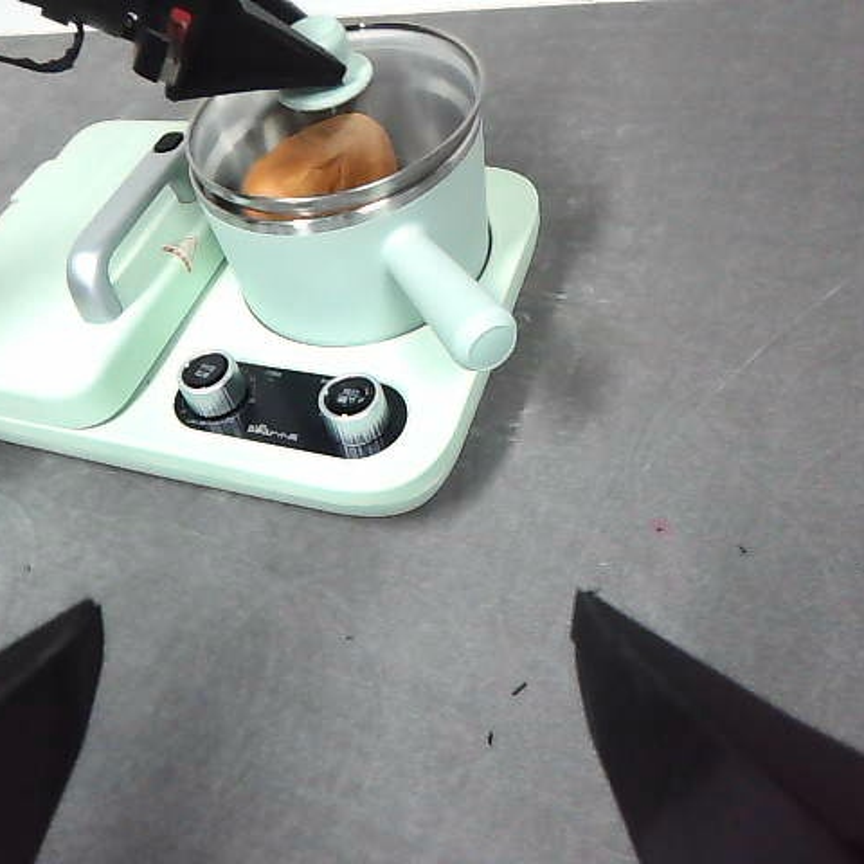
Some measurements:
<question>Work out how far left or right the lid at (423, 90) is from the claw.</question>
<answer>Right: 4.8 cm</answer>
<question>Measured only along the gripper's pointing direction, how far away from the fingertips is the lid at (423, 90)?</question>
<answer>37.7 cm</answer>
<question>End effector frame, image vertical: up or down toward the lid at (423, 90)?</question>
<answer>Up</answer>
